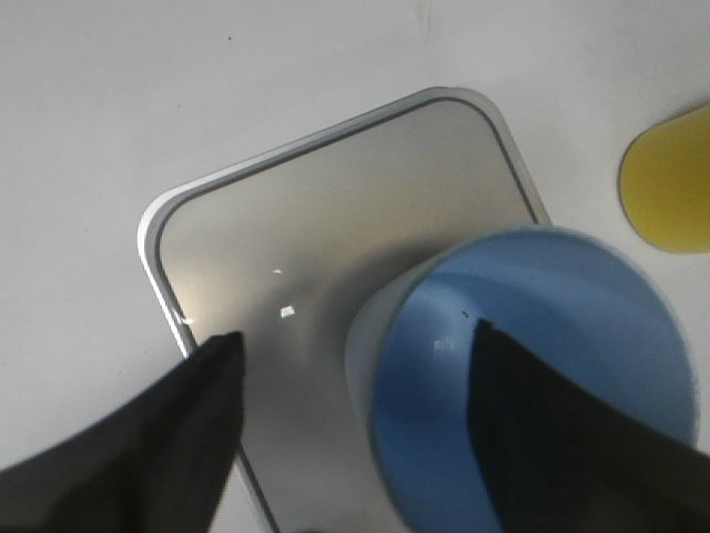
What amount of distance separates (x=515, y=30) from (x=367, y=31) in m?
0.070

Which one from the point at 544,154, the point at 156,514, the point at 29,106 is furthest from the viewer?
the point at 544,154

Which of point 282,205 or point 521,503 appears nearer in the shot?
point 521,503

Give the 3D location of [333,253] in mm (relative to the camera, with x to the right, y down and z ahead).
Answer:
(-8, 4, 192)

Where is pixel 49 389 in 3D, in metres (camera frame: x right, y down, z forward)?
(-0.113, 0.054, 0.202)

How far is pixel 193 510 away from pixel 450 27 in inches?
8.74

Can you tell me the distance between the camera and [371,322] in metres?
0.156

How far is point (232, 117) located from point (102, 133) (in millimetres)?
50

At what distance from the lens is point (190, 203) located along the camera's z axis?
0.184m

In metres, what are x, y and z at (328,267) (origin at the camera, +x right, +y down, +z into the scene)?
(-0.010, 0.009, 0.191)

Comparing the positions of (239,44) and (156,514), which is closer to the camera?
(156,514)

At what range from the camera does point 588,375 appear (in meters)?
0.141

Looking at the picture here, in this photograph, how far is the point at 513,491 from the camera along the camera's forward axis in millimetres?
97

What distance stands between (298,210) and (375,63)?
0.086 meters

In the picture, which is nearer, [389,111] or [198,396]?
[198,396]

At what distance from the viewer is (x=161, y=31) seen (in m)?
0.221

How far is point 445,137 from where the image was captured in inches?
7.96

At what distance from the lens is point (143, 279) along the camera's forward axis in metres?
0.212

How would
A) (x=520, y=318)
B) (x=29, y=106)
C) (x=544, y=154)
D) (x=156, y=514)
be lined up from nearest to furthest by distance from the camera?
(x=156, y=514)
(x=520, y=318)
(x=29, y=106)
(x=544, y=154)

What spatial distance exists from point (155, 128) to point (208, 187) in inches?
1.85

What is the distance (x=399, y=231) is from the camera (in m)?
0.196

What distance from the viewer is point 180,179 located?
21.7cm

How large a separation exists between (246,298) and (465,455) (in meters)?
0.086
